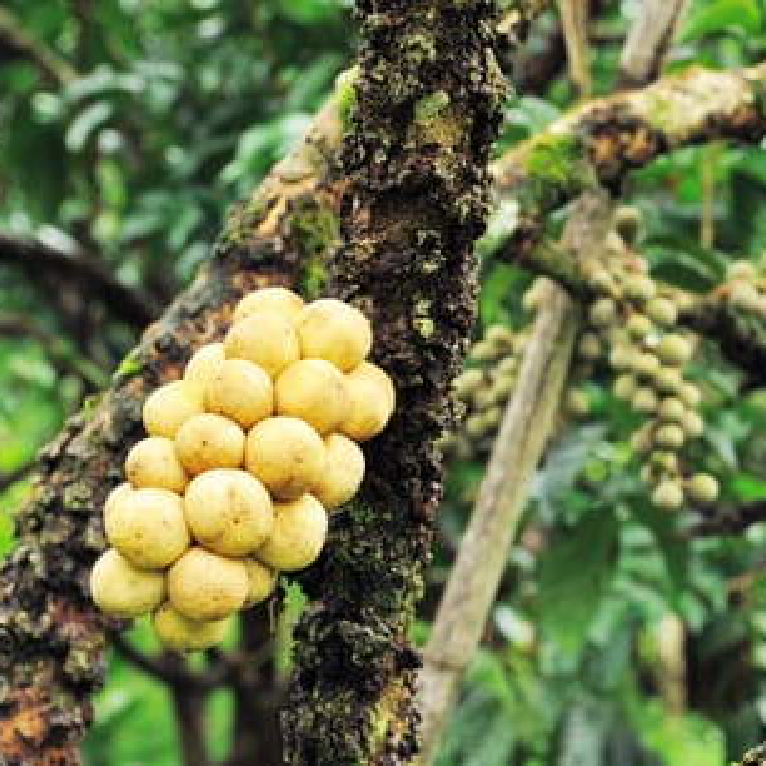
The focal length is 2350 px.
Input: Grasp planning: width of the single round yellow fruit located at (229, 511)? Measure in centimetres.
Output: about 3.4 cm
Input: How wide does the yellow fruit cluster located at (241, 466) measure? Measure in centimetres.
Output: about 8.0 cm
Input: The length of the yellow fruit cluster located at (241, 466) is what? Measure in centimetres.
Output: about 13.7 cm
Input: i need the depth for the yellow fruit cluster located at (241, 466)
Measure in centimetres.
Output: about 85.8 cm
